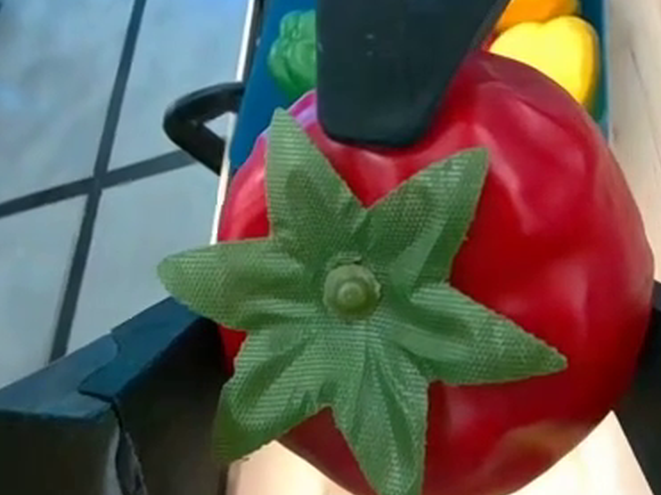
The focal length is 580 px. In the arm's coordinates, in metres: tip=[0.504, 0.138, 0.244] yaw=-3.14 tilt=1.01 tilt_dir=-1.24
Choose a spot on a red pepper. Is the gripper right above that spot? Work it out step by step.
Red pepper: at (551, 266)
Where the gripper would land: (418, 289)
Offset right in the image ~ 0.029 m
Offset up in the image ~ -0.013 m, after correcting for the viewing angle (in raw pixels, the point is above the landing spot)
Image right, in the arm's axes = (cos(yaw), sin(yaw)) = (cos(-3.14), sin(-3.14)) = (-1.000, -0.002)
Image up, in the arm's axes = (-sin(yaw), cos(yaw)) = (0.002, -1.000)
Move = offset right * image right + offset up * image up = 0.029 * (-1.000, -0.002) + (-0.013) * (0.002, -1.000) = (-0.029, 0.013) m
Target = tip + move = (0.504, 0.138) + (-0.029, 0.013) = (0.475, 0.151) m
Length of the move = sqrt((-0.029)**2 + 0.013**2) = 0.032 m
Lined up (within 0.02 m)? 0.032 >= 0.02, so no
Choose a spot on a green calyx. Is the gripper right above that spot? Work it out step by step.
Green calyx: at (353, 317)
Where the gripper would land: (418, 289)
Offset right in the image ~ 0.004 m
Offset up in the image ~ -0.017 m
Image right, in the arm's axes = (cos(yaw), sin(yaw)) = (cos(-3.14), sin(-3.14)) = (-1.000, -0.002)
Image up, in the arm's axes = (-sin(yaw), cos(yaw)) = (0.002, -1.000)
Move = offset right * image right + offset up * image up = 0.004 * (-1.000, -0.002) + (-0.017) * (0.002, -1.000) = (-0.004, 0.017) m
Target = tip + move = (0.504, 0.138) + (-0.004, 0.017) = (0.500, 0.155) m
Length of the move = sqrt((-0.004)**2 + 0.017**2) = 0.017 m
Lined up (within 0.02 m)? 0.017 < 0.02, so yes
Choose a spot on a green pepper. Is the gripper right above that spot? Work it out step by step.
Green pepper: at (294, 47)
Where the gripper would land: (418, 289)
Offset right in the image ~ -0.138 m
Offset up in the image ~ 0.265 m
Image right, in the arm's axes = (cos(yaw), sin(yaw)) = (cos(-3.14), sin(-3.14)) = (-1.000, -0.002)
Image up, in the arm's axes = (-sin(yaw), cos(yaw)) = (0.002, -1.000)
Move = offset right * image right + offset up * image up = -0.138 * (-1.000, -0.002) + 0.265 * (0.002, -1.000) = (0.139, -0.265) m
Target = tip + move = (0.504, 0.138) + (0.139, -0.265) = (0.643, -0.127) m
Length of the move = sqrt(0.139**2 + (-0.265)**2) = 0.299 m
Lined up (within 0.02 m)? 0.299 >= 0.02, so no
